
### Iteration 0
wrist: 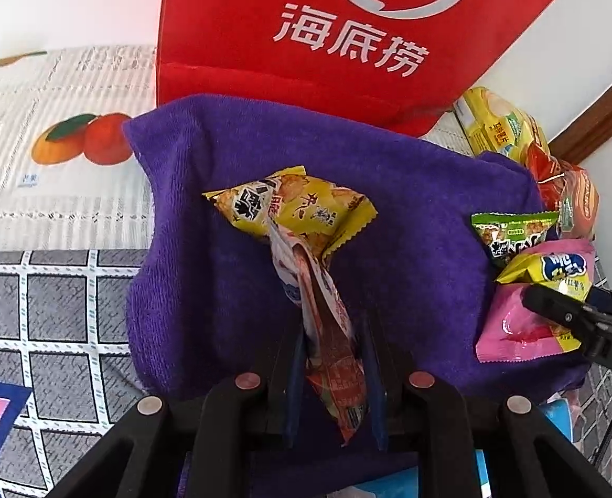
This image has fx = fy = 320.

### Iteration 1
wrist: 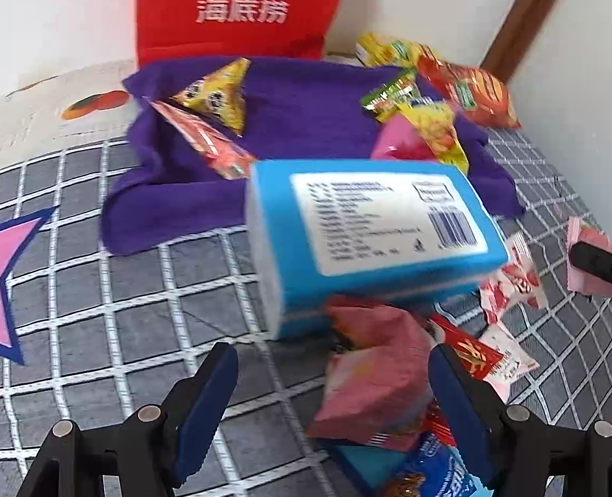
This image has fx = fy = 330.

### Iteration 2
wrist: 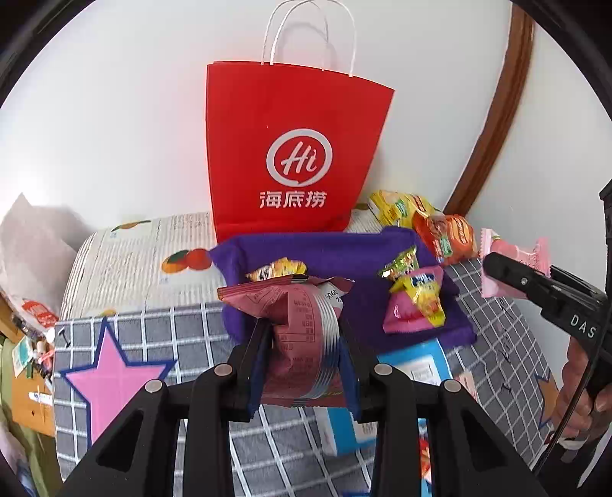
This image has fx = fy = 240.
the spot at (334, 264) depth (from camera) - 14.5 inches.
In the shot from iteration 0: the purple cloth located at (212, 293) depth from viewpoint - 6.2 inches.
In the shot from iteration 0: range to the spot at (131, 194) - 6.7 inches.
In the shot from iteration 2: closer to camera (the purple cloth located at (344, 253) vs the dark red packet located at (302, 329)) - The dark red packet.
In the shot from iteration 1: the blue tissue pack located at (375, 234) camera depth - 6.6 inches.
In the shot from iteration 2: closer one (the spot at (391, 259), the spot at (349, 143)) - The spot at (349, 143).
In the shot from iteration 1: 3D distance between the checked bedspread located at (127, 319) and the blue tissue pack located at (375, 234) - 5.9 inches.
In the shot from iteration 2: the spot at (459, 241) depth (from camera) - 16.4 inches.
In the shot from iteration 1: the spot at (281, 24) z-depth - 11.8 inches.
